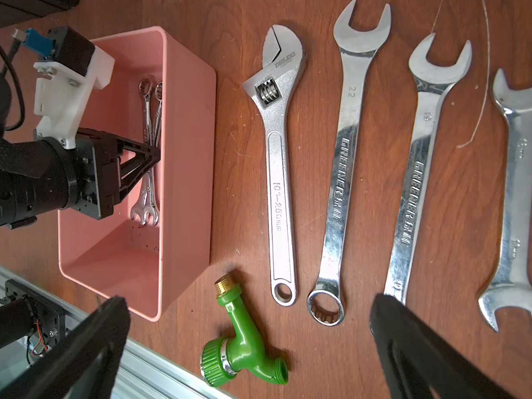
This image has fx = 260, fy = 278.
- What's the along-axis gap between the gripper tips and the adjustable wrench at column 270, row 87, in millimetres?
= 178
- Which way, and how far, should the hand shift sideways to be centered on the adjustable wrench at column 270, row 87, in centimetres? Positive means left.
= -1.2
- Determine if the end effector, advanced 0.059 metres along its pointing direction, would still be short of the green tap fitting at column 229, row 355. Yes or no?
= yes
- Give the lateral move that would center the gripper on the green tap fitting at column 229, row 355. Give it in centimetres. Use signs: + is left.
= +2.6
